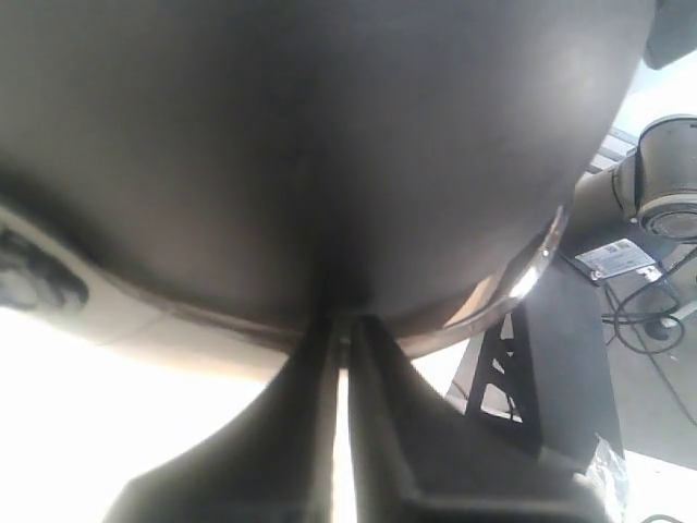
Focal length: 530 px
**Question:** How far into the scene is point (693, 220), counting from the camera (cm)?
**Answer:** 43 centimetres.

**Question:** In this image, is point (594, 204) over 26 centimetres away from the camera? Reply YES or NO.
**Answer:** YES.

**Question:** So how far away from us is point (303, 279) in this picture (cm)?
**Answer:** 13 centimetres.

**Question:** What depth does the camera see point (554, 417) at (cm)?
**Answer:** 53 centimetres.

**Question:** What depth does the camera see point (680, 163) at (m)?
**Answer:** 0.44 metres.

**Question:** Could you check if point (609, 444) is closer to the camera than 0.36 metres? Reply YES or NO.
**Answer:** NO.

